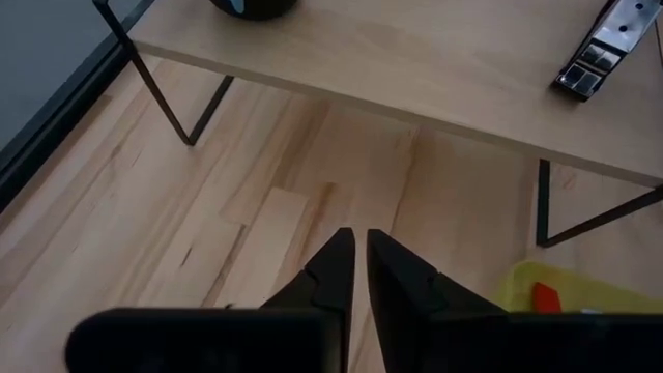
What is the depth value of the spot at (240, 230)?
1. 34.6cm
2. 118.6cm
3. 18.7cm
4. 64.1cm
1

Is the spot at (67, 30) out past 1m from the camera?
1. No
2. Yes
1

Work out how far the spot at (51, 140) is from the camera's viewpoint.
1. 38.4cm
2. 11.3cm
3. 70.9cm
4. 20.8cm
1

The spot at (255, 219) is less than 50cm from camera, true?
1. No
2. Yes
2

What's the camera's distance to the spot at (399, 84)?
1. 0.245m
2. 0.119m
1

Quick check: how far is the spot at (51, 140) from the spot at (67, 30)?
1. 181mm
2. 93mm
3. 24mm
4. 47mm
1

